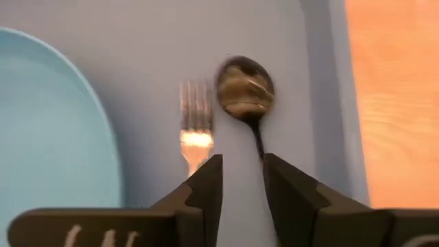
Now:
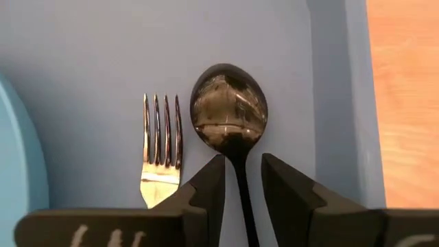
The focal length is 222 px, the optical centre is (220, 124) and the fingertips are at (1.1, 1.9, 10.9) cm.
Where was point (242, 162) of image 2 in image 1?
[256, 125]
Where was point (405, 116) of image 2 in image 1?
[379, 86]
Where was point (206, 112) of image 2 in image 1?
[227, 94]
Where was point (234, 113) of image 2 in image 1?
[248, 94]
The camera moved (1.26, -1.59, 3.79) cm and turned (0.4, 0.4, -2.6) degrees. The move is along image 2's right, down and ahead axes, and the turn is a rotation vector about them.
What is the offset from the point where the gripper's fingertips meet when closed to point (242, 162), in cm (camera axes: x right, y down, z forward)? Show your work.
In image 1: (256, 125)
Lens distortion: small
Without the rotation = (256, 125) rotated by (-0.4, -0.4, 2.6) degrees = (254, 128)
Disparity in y = 128 - 162 = -34 px
Pixels from centre = 128 - 124 = 4 px
Depth = (focal length * move down - pixels from centre * move ahead) / disparity = (222 * (-1.59) - 4 * 3.79) / (-34) = (-352.98 - 15.16) / (-34) = -368.14 / (-34) = 10.8 cm
Right of the camera = (x - centre x) * depth / focal length = (242 - 220) * 10.8 / 222 = 1.1 cm
Down from the camera = (y - centre y) * depth / focal length = (162 - 124) * 10.8 / 222 = 1.8 cm
Offset = (right, down, depth) - fingertips = (1.1, 1.8, 10.8) - (1.1, 1.9, 10.9) = (0.0, -0.1, -0.1) cm
Would the fingertips close on that exact spot? yes
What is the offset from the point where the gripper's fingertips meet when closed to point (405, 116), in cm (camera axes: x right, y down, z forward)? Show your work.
In image 1: (379, 86)
Lens distortion: small
Without the rotation = (379, 86) rotated by (-0.4, -0.4, 2.6) degrees = (378, 95)
Disparity in x = 378 - 405 = -27 px
Pixels from centre = 378 - 220 = 158 px
Depth = (focal length * move right - pixels from centre * move ahead) / disparity = (222 * 1.26 - 158 * 3.79) / (-27) = (279.72 - 598.82) / (-27) = -319.1 / (-27) = 11.8 cm
Right of the camera ≈ 10.0 cm
Down from the camera ≈ -0.4 cm
Offset = (right, down, depth) - fingertips = (10.0, -0.4, 11.8) - (1.1, 1.9, 10.9) = (8.9, -2.3, 0.9) cm
Would the fingertips close on that exact spot? no
